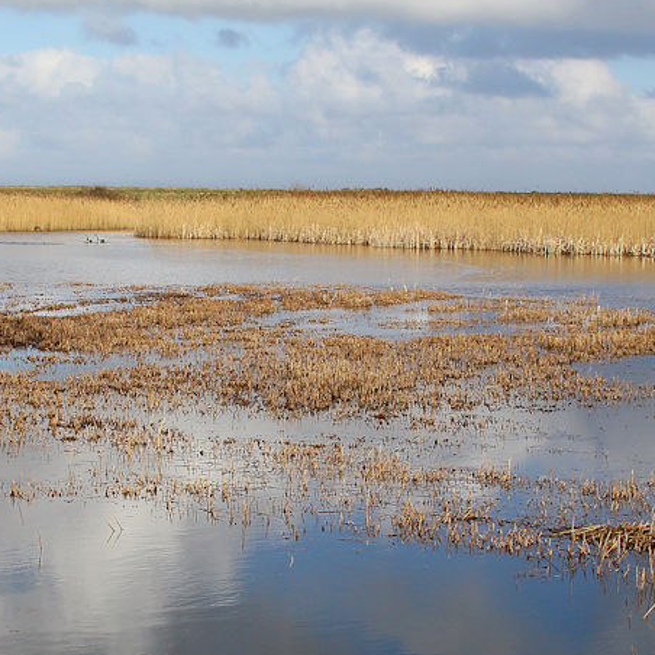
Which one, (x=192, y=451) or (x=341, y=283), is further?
(x=341, y=283)

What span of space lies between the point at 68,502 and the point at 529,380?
8019 millimetres

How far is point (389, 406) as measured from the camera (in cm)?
1341

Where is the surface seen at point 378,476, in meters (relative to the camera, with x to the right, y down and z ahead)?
(0.45, 1.31, 10.04)

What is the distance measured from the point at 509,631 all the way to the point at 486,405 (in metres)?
7.10

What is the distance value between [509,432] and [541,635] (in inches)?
217

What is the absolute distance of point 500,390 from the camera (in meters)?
14.7

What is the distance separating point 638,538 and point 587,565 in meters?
0.61

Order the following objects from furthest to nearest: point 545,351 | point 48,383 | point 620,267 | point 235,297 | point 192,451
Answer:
1. point 620,267
2. point 235,297
3. point 545,351
4. point 48,383
5. point 192,451

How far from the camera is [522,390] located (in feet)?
48.3

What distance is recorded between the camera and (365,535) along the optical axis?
8.44 metres

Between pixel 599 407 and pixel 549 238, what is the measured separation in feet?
92.6

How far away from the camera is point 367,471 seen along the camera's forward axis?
33.2 ft

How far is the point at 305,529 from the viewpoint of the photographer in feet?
28.0

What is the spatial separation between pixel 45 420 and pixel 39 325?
8584mm

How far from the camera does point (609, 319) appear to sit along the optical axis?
2238 cm

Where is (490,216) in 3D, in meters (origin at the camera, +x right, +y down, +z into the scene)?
(6.13, -4.16, 43.87)

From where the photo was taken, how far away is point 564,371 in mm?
16309

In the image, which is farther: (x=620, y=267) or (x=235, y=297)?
(x=620, y=267)

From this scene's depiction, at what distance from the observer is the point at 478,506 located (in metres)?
9.17

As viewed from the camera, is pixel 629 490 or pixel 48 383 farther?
pixel 48 383

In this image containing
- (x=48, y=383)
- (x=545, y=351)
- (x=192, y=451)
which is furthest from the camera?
(x=545, y=351)

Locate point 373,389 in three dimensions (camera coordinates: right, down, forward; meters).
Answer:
(0.57, 0.78, 14.44)
